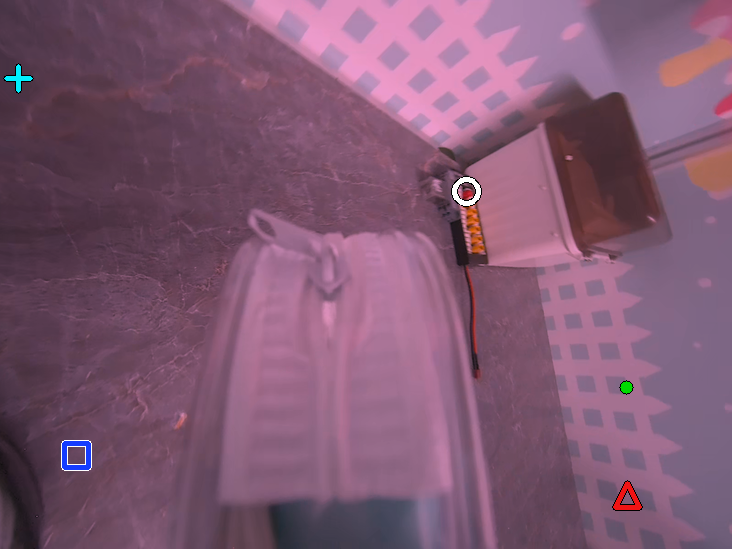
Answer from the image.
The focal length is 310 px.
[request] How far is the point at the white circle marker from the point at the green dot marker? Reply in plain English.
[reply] A string stretched from the point at the white circle marker to the point at the green dot marker would measure 49.0 cm.
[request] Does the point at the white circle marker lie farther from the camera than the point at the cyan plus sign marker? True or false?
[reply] True
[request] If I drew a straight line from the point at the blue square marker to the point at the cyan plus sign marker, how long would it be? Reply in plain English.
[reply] The estimated distance from the point at the cyan plus sign marker to the point at the blue square marker is 20.2 cm.
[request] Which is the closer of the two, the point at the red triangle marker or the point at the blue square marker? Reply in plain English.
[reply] Between the point at the red triangle marker and the point at the blue square marker, the lens is nearest to the point at the blue square marker.
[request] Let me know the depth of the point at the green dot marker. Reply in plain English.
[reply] The distance from the camera to the point at the green dot marker is 63.9 cm.
